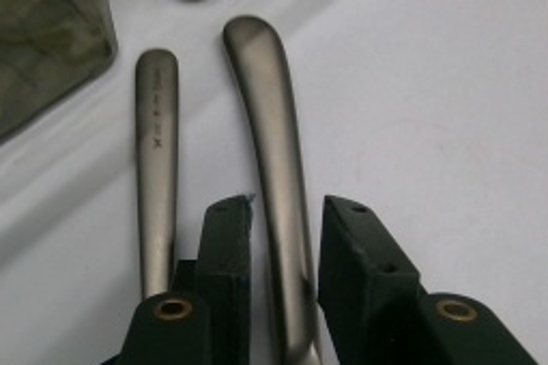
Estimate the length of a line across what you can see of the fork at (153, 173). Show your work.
Physical span ~ 1.1 cm
Edges: (138, 173), (177, 173)
Span in the image = 177 - 138 = 39 px
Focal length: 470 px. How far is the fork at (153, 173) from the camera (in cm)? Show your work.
Distance from the camera = focal length * physical span / span in the image = 470 * 1.1 / 39 = 13.3 cm
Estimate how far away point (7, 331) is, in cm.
11.3
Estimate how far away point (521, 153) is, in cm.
14.3
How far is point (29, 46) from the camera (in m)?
0.119
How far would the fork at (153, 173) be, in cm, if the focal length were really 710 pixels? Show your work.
Distance from the camera = focal length * physical span / span in the image = 710 * 1.1 / 39 = 20.0 cm
